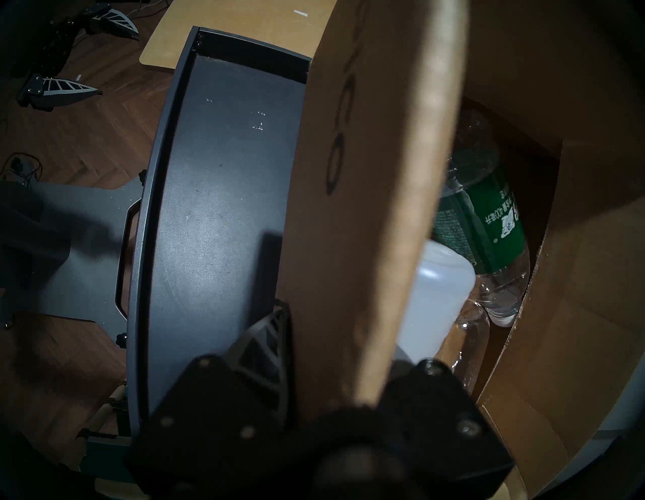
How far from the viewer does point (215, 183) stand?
390 mm

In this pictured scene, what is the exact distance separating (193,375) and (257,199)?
384 mm

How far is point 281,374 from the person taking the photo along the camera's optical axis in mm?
67

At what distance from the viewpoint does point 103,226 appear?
885 mm

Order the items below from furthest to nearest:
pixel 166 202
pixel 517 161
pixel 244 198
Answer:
pixel 244 198
pixel 166 202
pixel 517 161

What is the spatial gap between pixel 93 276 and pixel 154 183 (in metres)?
0.883

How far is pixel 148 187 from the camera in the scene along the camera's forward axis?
0.300 m

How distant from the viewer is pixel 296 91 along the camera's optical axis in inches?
19.52

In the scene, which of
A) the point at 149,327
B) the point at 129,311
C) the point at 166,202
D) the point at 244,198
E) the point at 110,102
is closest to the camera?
the point at 129,311

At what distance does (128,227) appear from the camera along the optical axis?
96.3 centimetres

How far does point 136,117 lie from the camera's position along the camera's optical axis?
106.8 centimetres

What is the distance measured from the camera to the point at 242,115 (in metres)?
0.431

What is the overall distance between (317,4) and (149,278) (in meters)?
0.958

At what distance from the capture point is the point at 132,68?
1.072 metres

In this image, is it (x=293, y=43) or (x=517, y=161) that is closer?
(x=517, y=161)

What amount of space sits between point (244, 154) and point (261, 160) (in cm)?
3.0

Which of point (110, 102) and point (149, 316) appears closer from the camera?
point (149, 316)

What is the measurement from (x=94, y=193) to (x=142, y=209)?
3.099 feet

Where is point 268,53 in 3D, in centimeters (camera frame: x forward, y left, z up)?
(42.9, 9.8, 37.8)

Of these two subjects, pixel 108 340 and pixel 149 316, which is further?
pixel 108 340

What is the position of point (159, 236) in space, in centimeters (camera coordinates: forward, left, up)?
(33.9, 23.3, 1.7)

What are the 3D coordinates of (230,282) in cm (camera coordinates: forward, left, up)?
(38.0, 13.9, -5.4)

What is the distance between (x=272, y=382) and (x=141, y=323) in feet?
1.089
